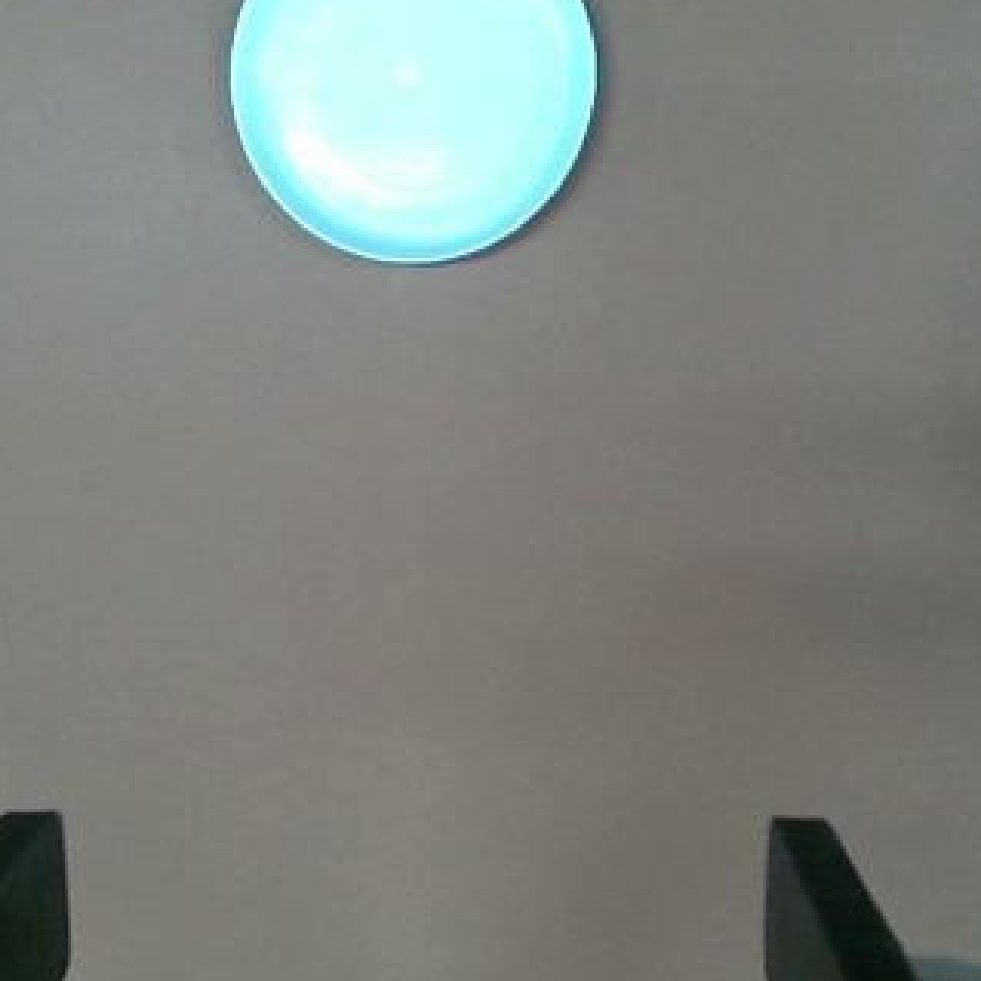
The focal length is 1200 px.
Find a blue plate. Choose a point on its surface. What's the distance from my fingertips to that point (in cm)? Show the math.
Where the fingertips would meet: at (414, 885), depth: about 16.4 cm
Blue plate: at (413, 44), depth: about 60.9 cm
Ahead = object depth - fingertip depth = 60.9 - 16.4 = 44.5 cm
Right of the fingertips: about -2.9 cm
Down from the fingertips: about -26.2 cm
Total distance = sqrt(ahead^2 + right^2 + down^2) = sqrt(44.5^2 + (-2.9)^2 + (-26.2)^2) = 51.7 cm
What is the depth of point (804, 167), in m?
0.607
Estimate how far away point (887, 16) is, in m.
0.594
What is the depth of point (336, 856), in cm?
68.1
